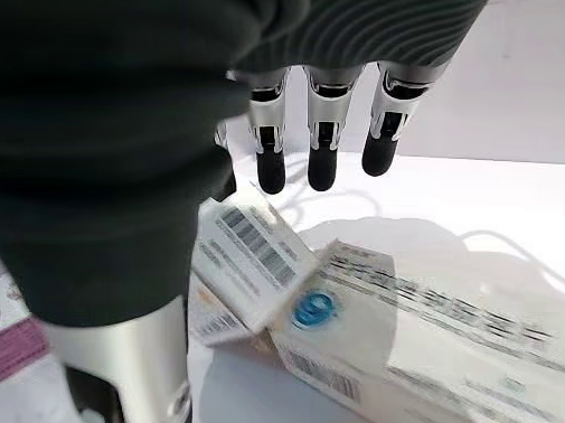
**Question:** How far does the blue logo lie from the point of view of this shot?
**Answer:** 12 cm

